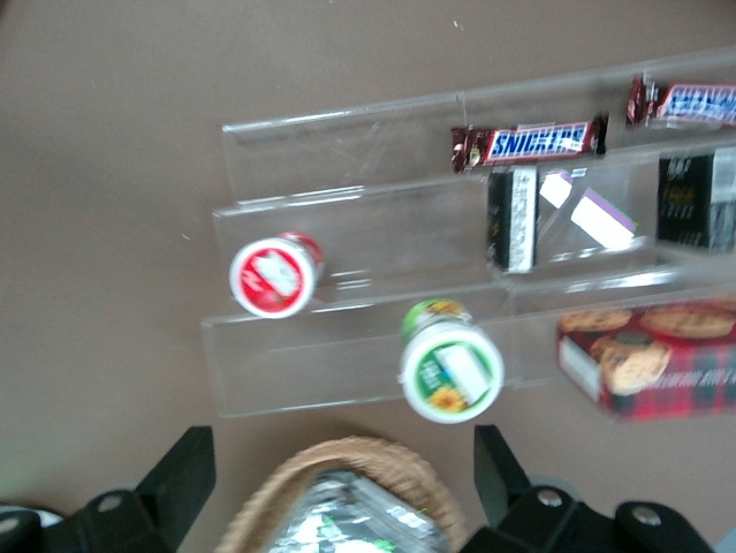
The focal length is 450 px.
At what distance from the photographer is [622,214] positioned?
453 millimetres

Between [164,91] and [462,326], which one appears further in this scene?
[164,91]

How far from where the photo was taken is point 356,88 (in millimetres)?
443

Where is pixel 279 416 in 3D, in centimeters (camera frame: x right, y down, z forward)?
(-10.1, 16.0, 50.9)

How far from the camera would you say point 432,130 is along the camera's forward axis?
1.470 ft

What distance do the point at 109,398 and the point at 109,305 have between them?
11.0cm

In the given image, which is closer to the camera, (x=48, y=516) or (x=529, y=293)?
(x=529, y=293)

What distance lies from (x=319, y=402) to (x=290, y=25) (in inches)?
14.08

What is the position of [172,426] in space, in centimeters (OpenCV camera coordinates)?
(-22.7, 17.4, 51.4)

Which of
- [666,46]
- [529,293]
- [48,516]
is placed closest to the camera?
[529,293]

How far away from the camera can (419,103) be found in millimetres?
444

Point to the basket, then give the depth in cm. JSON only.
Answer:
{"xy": [346, 484], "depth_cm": 43.9}

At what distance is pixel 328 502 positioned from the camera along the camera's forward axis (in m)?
0.435

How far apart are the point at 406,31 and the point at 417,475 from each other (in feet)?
1.487

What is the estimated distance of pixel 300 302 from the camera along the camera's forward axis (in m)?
0.307

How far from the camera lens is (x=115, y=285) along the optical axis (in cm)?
48.5

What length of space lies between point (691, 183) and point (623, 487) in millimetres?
376

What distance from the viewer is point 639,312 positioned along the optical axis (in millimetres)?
301
